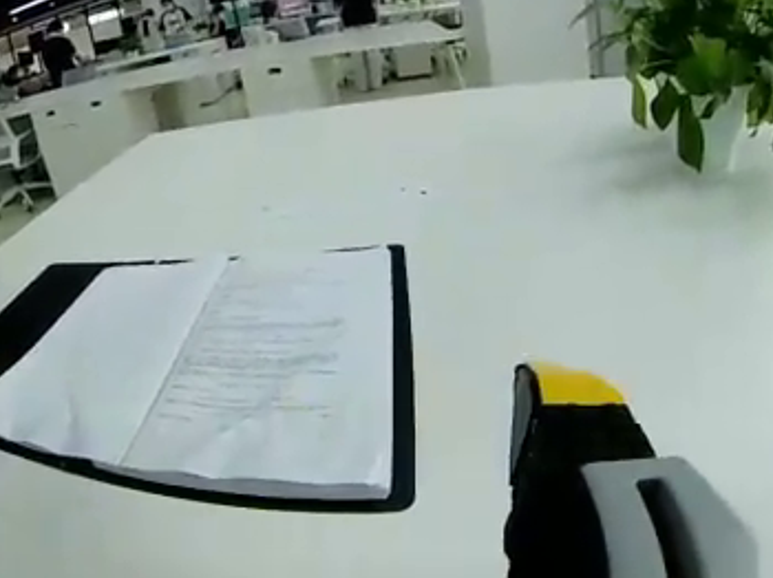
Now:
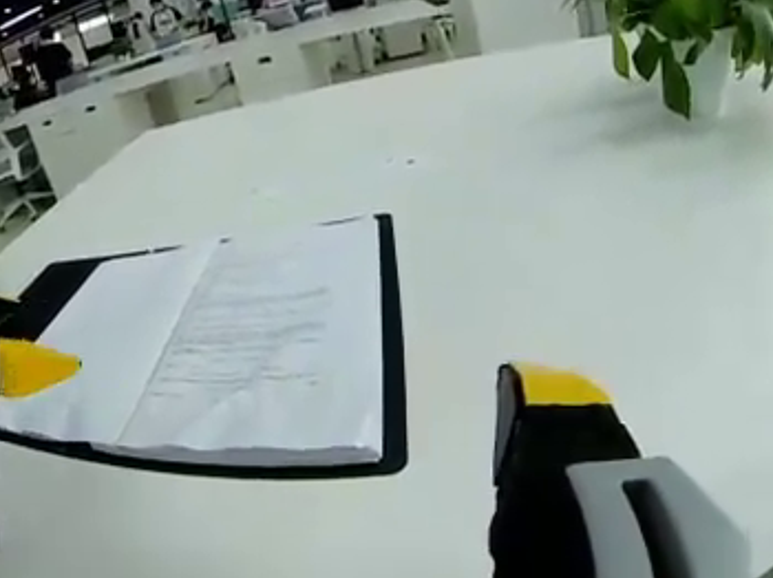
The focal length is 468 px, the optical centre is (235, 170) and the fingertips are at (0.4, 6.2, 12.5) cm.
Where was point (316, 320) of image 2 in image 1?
[329, 352]
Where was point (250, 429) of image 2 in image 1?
[260, 458]
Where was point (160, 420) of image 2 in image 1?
[166, 442]
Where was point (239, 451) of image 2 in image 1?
[249, 481]
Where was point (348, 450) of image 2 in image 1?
[358, 487]
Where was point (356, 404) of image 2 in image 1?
[368, 441]
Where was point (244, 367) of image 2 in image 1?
[254, 394]
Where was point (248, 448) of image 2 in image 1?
[258, 479]
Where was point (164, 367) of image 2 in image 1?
[171, 387]
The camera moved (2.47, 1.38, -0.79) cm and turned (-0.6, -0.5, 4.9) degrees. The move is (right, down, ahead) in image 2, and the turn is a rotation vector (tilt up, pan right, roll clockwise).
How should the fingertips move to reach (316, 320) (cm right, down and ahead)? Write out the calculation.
Match in image 1: (329, 352)
Lens distortion: too large to triangulate
Depth by eye ≈ 35.8 cm
Right of the camera ≈ 6.5 cm
Down from the camera ≈ 12.1 cm
Offset = (right, down, depth) − fingertips = (6.5, 12.1, 35.8) − (0.4, 6.2, 12.5) = (6.1, 5.9, 23.3) cm
Between the fingers? no
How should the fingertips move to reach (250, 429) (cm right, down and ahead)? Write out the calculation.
Match in image 1: (260, 458)
Lens distortion: too large to triangulate
Depth by eye ≈ 27.4 cm
Right of the camera ≈ 1.0 cm
Down from the camera ≈ 17.0 cm
Offset = (right, down, depth) − fingertips = (1.0, 17.0, 27.4) − (0.4, 6.2, 12.5) = (0.6, 10.8, 14.9) cm
Between the fingers? no
